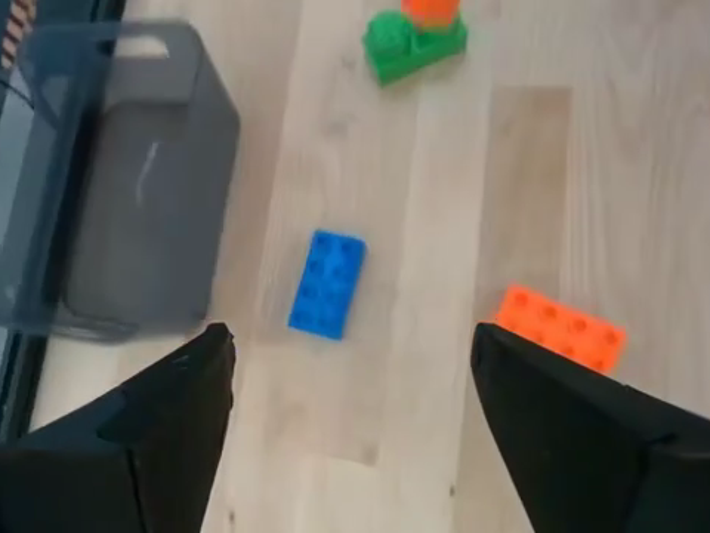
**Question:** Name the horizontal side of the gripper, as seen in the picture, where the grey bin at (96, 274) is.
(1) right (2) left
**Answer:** 2

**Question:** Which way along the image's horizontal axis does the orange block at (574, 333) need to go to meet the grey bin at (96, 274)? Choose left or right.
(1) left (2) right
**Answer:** 1

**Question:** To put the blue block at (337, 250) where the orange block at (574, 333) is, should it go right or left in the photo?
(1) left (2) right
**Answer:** 2

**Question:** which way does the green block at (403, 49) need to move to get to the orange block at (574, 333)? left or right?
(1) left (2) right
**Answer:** 2

